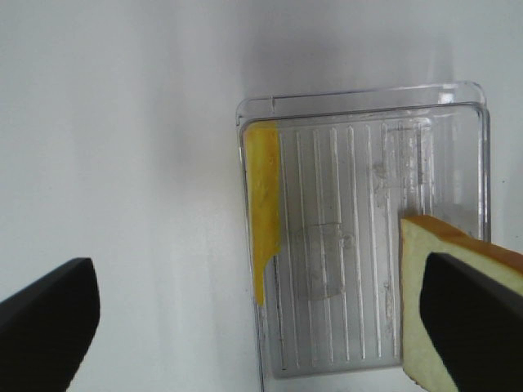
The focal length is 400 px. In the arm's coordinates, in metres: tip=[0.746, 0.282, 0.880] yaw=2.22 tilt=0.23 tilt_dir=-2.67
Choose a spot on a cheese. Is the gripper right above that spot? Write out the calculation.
Cheese: at (263, 205)
Where the gripper would land: (246, 193)
Gap right in the picture ≈ 0.010 m
Gap up in the picture ≈ -0.002 m
Picture right, in the arm's axes = (cos(yaw), sin(yaw)) = (cos(2.22), sin(2.22)) = (-0.605, 0.797)
Picture up, in the arm's axes = (-sin(yaw), cos(yaw)) = (-0.797, -0.605)
Move = gap right * picture right + gap up * picture up = 0.010 * (-0.605, 0.797) + (-0.002) * (-0.797, -0.605) = (-0.004, 0.009) m
Target = tip + move = (0.746, 0.282) + (-0.004, 0.009) = (0.742, 0.291) m
Length of the move = sqrt((-0.004)^2 + 0.009^2) = 0.010 m
Lined up (within 0.02 m)? 0.010 < 0.02, so yes
